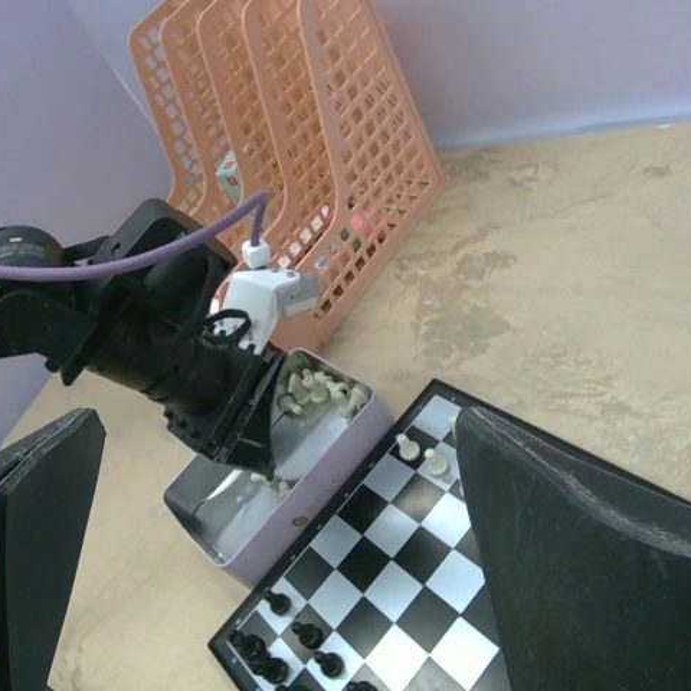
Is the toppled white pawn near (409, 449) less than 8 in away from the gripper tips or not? nope
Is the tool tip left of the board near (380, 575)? yep
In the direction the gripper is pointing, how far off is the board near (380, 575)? 7.5 cm
